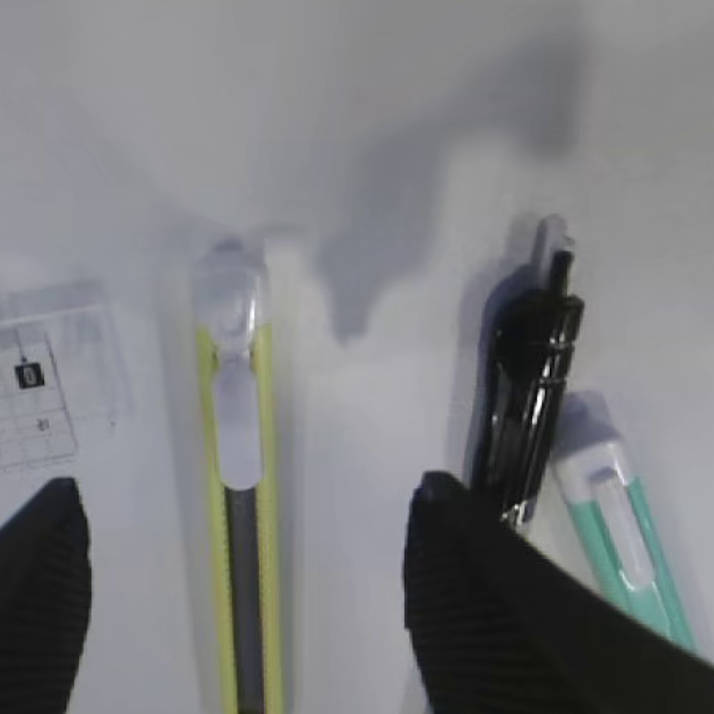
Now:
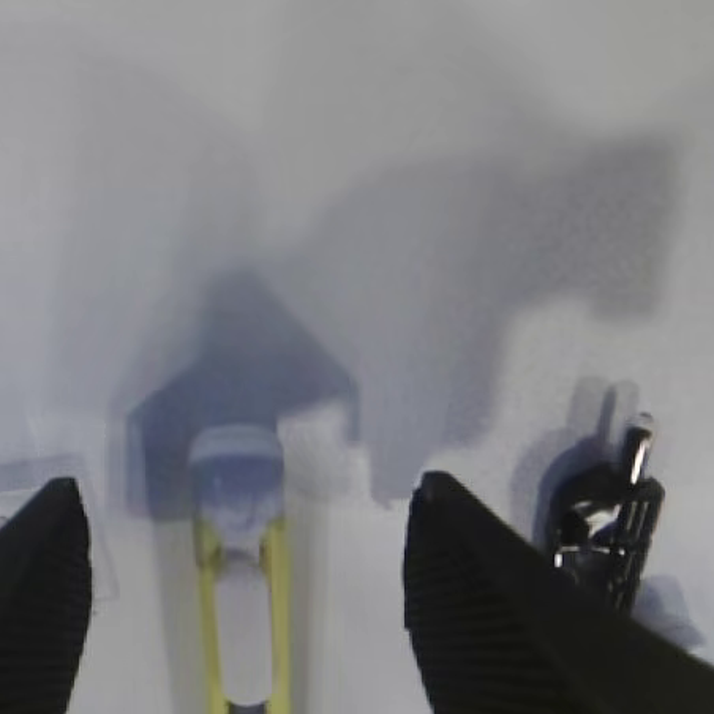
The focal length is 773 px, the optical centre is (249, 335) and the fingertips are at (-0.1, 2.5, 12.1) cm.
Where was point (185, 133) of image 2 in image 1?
out of view
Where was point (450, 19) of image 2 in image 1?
out of view
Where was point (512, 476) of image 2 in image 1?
[460, 302]
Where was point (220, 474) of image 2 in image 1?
[215, 288]
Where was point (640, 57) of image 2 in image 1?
out of view
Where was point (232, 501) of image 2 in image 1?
[226, 313]
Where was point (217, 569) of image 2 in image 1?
[213, 369]
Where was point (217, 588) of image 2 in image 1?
[213, 385]
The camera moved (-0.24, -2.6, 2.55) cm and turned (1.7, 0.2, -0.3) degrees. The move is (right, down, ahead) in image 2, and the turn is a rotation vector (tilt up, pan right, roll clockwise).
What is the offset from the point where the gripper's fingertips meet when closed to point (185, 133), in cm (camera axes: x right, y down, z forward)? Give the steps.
Same point in image 1: out of view, so can't triangulate
Depth ≈ 11.3 cm
Right of the camera = (x - centre x) × depth / focal length = (185 - 249) × 11.3 / 773 = -0.9 cm
Down from the camera = (y - centre y) × depth / focal length = (133 - 335) × 11.3 / 773 = -3.0 cm
Offset = (right, down, depth) - fingertips = (-0.9, -3.0, 11.3) - (-0.1, 2.5, 12.1) = (-0.8, -5.5, -0.8) cm
Between the fingers? no
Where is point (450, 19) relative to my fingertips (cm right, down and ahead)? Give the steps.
Same point in image 1: out of view, so can't triangulate
Depth ≈ 10.8 cm
Right of the camera = (x - centre x) × depth / focal length = (450 - 249) × 10.8 / 773 = 2.8 cm
Down from the camera = (y - centre y) × depth / focal length = (19 - 335) × 10.8 / 773 = -4.4 cm
Offset = (right, down, depth) - fingertips = (2.8, -4.4, 10.8) - (-0.1, 2.5, 12.1) = (2.9, -6.9, -1.3) cm
Between the fingers? no
